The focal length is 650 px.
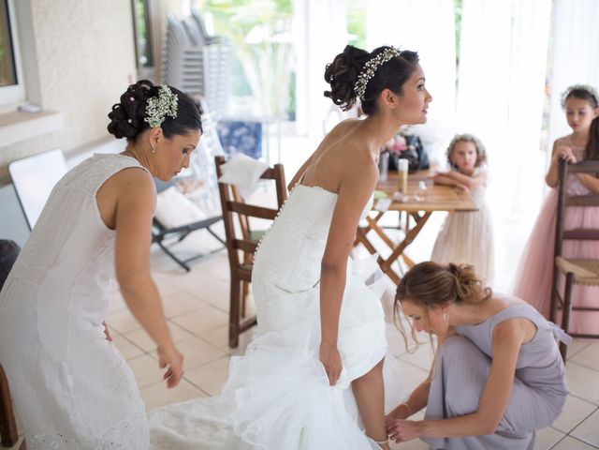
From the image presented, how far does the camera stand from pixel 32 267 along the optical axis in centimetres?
175

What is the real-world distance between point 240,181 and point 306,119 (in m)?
5.03

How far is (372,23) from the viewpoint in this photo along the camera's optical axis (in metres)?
6.57

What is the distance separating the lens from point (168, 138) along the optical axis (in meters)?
1.81

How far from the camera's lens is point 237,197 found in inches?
138

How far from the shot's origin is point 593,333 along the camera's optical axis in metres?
3.60

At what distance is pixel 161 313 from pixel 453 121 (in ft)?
16.8

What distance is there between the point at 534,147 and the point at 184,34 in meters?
3.61

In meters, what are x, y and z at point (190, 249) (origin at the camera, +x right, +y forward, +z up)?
(-0.88, 5.28, -0.20)

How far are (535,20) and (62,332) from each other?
5068mm

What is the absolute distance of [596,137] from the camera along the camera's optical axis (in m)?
3.53

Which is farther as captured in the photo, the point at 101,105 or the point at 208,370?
the point at 101,105

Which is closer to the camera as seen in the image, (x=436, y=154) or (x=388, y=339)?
(x=388, y=339)

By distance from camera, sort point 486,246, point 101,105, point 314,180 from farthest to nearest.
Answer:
point 101,105, point 486,246, point 314,180

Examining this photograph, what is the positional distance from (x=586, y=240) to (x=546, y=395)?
53.6 inches

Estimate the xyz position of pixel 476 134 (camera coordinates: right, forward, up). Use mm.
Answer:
(1672, 6141, 851)

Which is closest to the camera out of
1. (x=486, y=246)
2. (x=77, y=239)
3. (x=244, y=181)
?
(x=77, y=239)

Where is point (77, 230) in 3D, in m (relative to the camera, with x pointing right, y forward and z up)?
(-0.57, 1.68, -0.01)

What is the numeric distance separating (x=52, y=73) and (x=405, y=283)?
333 centimetres

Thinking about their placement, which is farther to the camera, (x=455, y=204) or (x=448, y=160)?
(x=448, y=160)

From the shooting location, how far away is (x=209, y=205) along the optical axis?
6426 millimetres

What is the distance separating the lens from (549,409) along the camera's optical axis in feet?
7.84

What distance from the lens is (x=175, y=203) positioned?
4984mm
